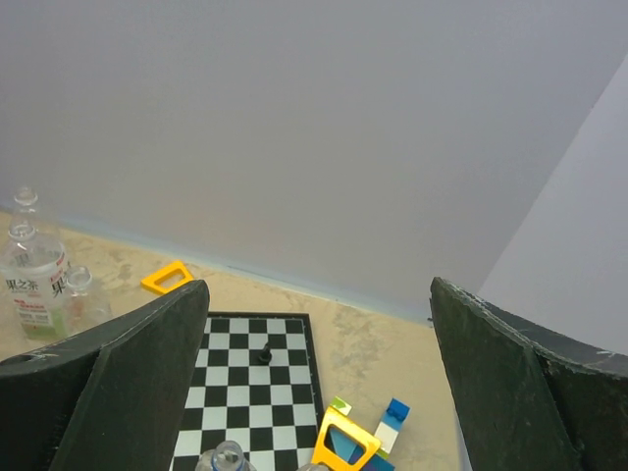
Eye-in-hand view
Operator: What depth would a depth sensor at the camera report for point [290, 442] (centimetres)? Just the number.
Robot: 59.0
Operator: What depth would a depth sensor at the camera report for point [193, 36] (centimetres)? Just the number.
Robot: 62.1
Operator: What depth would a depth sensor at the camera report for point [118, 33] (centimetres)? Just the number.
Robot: 63.6
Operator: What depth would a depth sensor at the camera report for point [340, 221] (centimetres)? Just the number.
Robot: 78.1
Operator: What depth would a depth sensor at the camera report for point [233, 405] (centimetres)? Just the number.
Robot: 61.4
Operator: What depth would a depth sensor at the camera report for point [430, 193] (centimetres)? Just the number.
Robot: 71.5
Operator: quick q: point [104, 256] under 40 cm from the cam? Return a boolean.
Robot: False
